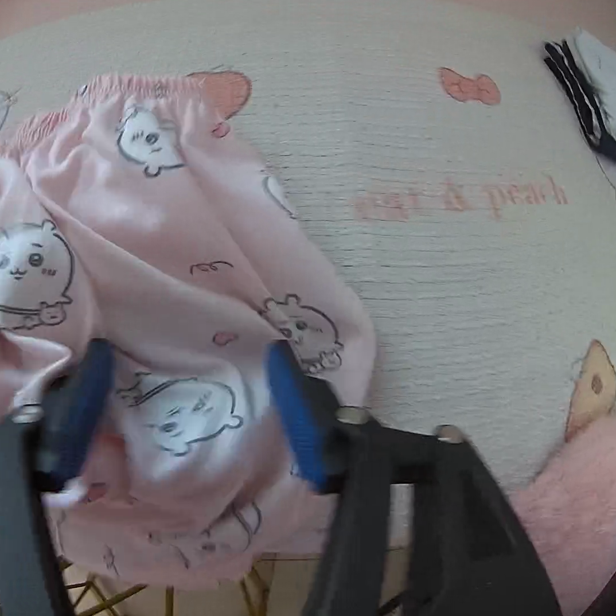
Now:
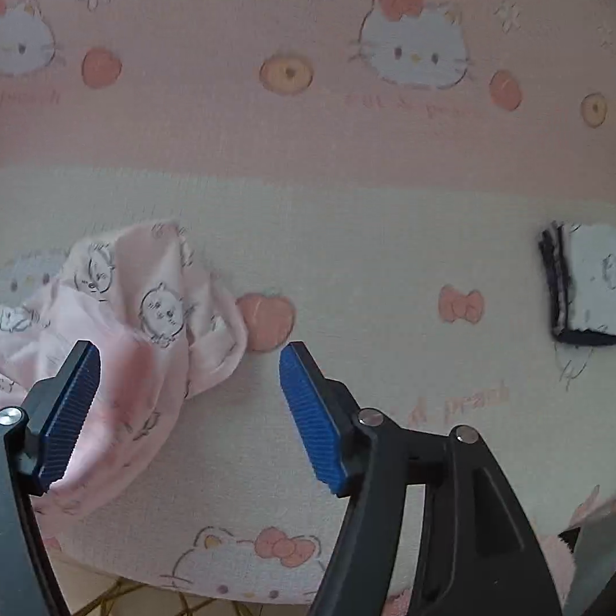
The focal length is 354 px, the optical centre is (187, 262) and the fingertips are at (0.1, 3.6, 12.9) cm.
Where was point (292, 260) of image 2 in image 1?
[244, 43]
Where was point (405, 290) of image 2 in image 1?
[391, 66]
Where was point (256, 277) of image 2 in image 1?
[203, 60]
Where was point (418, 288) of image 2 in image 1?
[410, 65]
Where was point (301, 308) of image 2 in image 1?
[258, 79]
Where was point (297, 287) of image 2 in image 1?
[251, 62]
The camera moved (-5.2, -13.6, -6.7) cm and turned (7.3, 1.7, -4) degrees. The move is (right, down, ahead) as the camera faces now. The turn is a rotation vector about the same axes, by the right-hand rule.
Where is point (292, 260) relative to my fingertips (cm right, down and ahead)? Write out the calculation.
Match in image 1: (244, 43)
Lens distortion: too large to triangulate
Depth by eye ~ 32.7 cm
Right of the camera ~ 10.0 cm
Down from the camera ~ -0.2 cm
Offset = (right, down, depth) - fingertips = (10.0, -0.2, 32.7) - (0.1, 3.6, 12.9) = (9.9, -3.8, 19.8) cm
Would the fingertips close on that exact spot? no
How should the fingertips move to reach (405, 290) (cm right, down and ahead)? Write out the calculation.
Match in image 1: (391, 66)
Lens distortion: too large to triangulate
Depth by eye ~ 28.8 cm
Right of the camera ~ 20.6 cm
Down from the camera ~ 2.6 cm
Offset = (right, down, depth) - fingertips = (20.6, 2.6, 28.8) - (0.1, 3.6, 12.9) = (20.5, -1.0, 15.9) cm
Would the fingertips close on that exact spot? no
